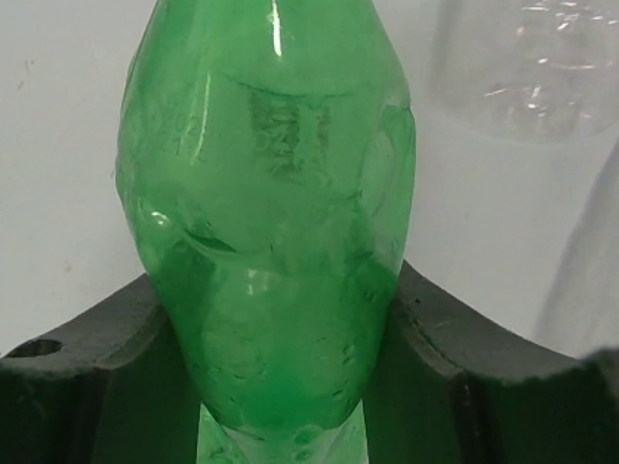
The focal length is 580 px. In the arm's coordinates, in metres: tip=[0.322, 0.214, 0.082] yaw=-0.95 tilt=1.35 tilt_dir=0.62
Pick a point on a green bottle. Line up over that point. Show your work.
Green bottle: at (265, 180)
Where the gripper would land: (281, 242)
Gap right in the picture ≈ 0.000 m
Gap up in the picture ≈ -0.014 m (measured in the arm's xy plane; from this camera angle, the point appears above the landing spot)
Picture right, in the arm's axes = (cos(yaw), sin(yaw)) = (cos(-0.95), sin(-0.95)) = (0.582, -0.813)
Picture up, in the arm's axes = (-sin(yaw), cos(yaw)) = (0.813, 0.582)
Move = gap right × picture right + gap up × picture up = 0.000 × (0.582, -0.813) + (-0.014) × (0.813, 0.582) = (-0.011, -0.008) m
Goal = tip + move = (0.322, 0.214) + (-0.011, -0.008) = (0.311, 0.206) m
Length of the move = √((-0.011)² + (-0.008)²) = 0.014 m
Lined up to begin with (within 0.02 m)? 0.014 < 0.02, so yes
